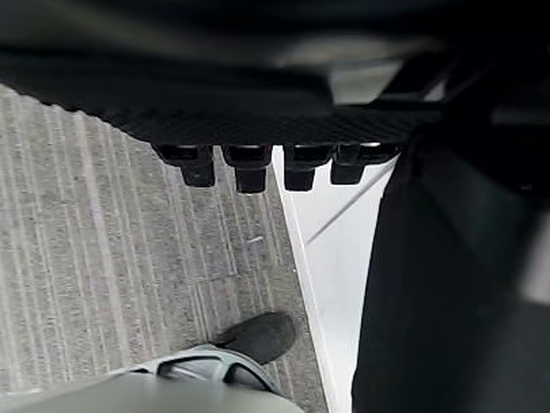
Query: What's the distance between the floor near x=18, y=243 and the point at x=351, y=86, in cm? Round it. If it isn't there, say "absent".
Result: Approximately 60cm
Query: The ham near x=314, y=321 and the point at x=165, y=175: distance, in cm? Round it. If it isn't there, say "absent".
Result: absent
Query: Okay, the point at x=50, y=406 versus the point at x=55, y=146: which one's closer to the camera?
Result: The point at x=50, y=406
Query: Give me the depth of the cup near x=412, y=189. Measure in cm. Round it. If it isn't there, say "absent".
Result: absent
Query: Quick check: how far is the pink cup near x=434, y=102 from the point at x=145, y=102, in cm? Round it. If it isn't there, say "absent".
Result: absent
